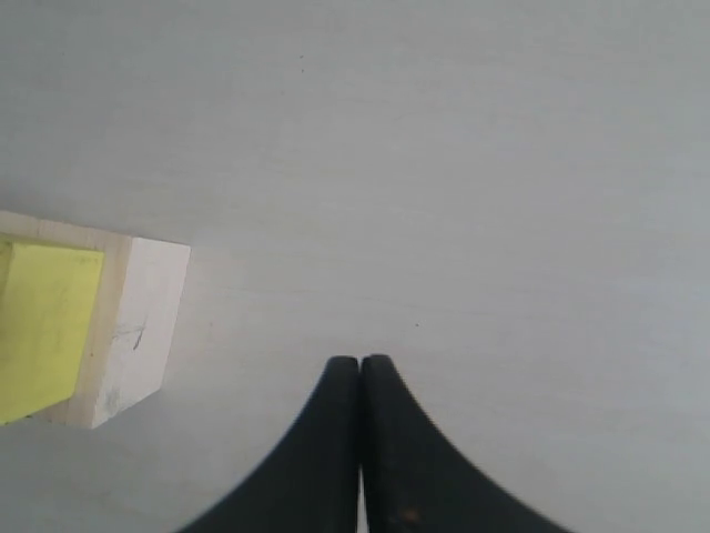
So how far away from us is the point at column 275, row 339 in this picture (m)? 0.304 m
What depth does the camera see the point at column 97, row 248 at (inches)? 9.0 in
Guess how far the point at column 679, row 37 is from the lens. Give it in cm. 30.7 cm
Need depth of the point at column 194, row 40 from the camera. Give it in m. 0.313 m
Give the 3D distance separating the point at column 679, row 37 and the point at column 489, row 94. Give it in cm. 11.0 cm
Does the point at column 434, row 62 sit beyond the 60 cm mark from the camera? no
